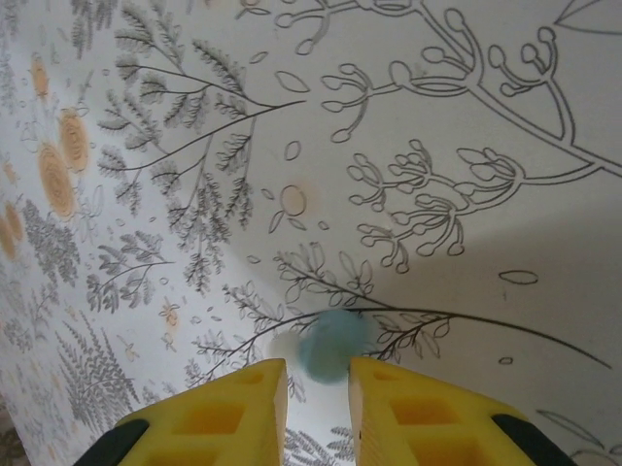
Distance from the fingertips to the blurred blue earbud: 1.9 centimeters.
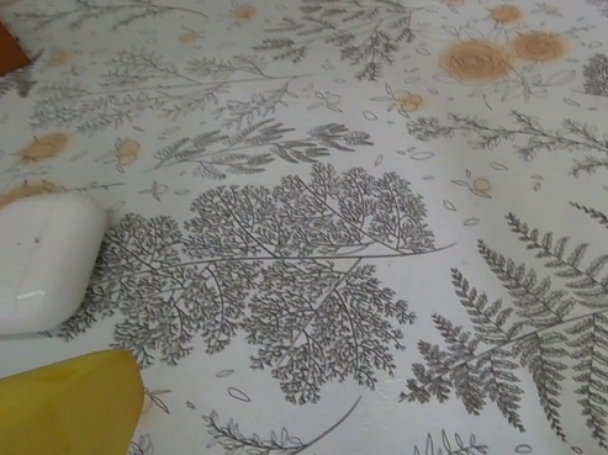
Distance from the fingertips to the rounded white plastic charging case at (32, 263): 15.4 centimeters.
